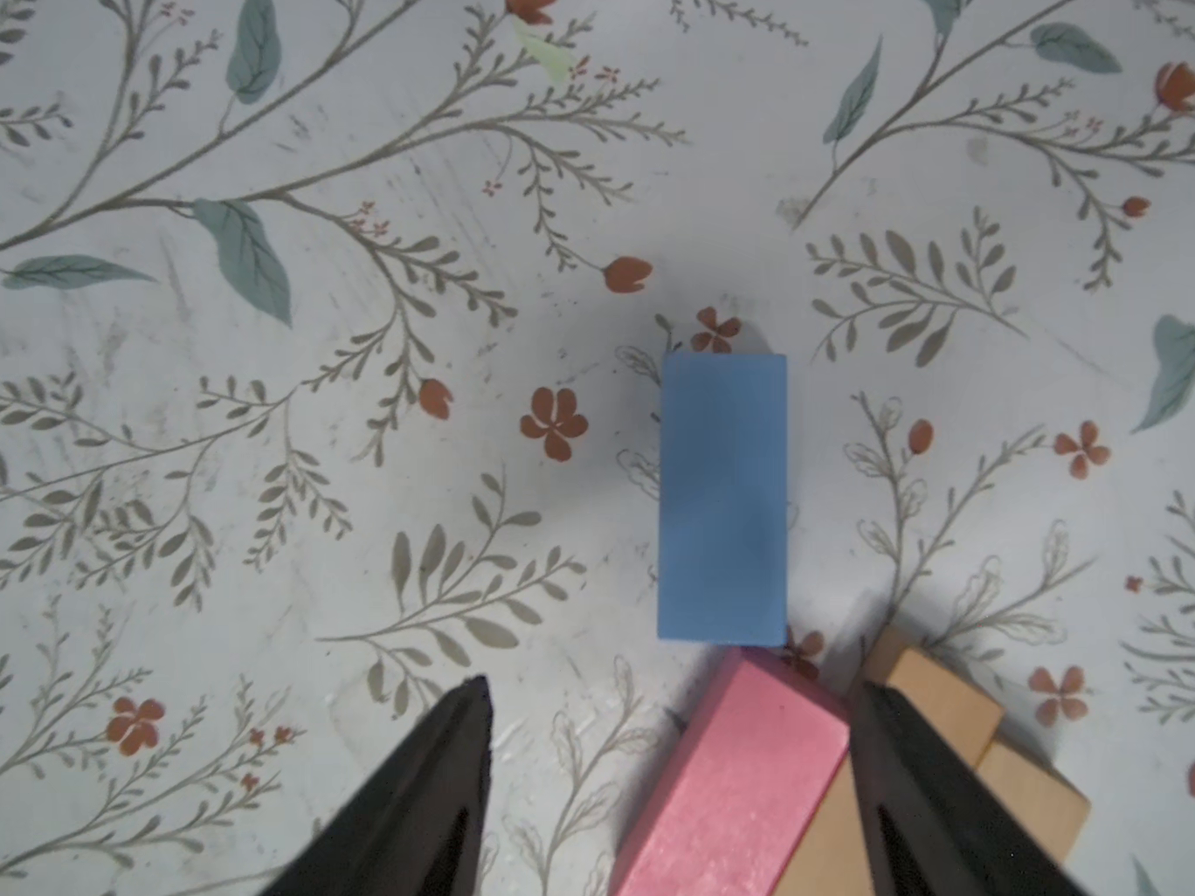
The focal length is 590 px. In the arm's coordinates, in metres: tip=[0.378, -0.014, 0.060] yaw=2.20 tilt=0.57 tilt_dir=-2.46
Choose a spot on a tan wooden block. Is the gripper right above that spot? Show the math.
Tan wooden block: pixel (1039, 796)
Going straight down, the gripper lands at: (689, 645)
Offset right in the image: about 0.076 m
Offset up in the image: about -0.028 m
Image right, in the arm's axes = (cos(yaw), sin(yaw)) = (cos(2.20), sin(2.20)) = (-0.589, 0.808)
Image up, in the arm's axes = (-sin(yaw), cos(yaw)) = (-0.808, -0.589)
Move = offset right * image right + offset up * image up = 0.076 * (-0.589, 0.808) + (-0.028) * (-0.808, -0.589) = (-0.022, 0.078) m
New position = tip + move = (0.378, -0.014) + (-0.022, 0.078) = (0.356, 0.064) m
Length of the move = sqrt((-0.022)^2 + 0.078^2) = 0.081 m
Lined up (within 0.02 m)? 0.081 >= 0.02, so no
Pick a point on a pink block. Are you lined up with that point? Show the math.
Pink block: pixel (759, 753)
Going straight down, the gripper lands at: (689, 645)
Offset right in the image: about 0.016 m
Offset up in the image: about -0.022 m
Image right, in the arm's axes = (cos(yaw), sin(yaw)) = (cos(2.20), sin(2.20)) = (-0.589, 0.808)
Image up, in the arm's axes = (-sin(yaw), cos(yaw)) = (-0.808, -0.589)
Move = offset right * image right + offset up * image up = 0.016 * (-0.589, 0.808) + (-0.022) * (-0.808, -0.589) = (0.008, 0.026) m
New position = tip + move = (0.378, -0.014) + (0.008, 0.026) = (0.386, 0.012) m
Length of the move = sqrt(0.008^2 + 0.026^2) = 0.027 m
Lined up (within 0.02 m)? 0.027 >= 0.02, so no
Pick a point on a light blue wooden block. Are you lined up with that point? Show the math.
Light blue wooden block: pixel (724, 392)
Going straight down, the gripper lands at: (689, 645)
Offset right in the image: about 0.007 m
Offset up in the image: about 0.053 m
Image right, in the arm's axes = (cos(yaw), sin(yaw)) = (cos(2.20), sin(2.20)) = (-0.589, 0.808)
Image up, in the arm's axes = (-sin(yaw), cos(yaw)) = (-0.808, -0.589)
Move = offset right * image right + offset up * image up = 0.007 * (-0.589, 0.808) + 0.053 * (-0.808, -0.589) = (-0.047, -0.026) m
New position = tip + move = (0.378, -0.014) + (-0.047, -0.026) = (0.331, -0.040) m
Length of the move = sqrt((-0.047)^2 + (-0.026)^2) = 0.054 m
Lined up (within 0.02 m)? 0.054 >= 0.02, so no
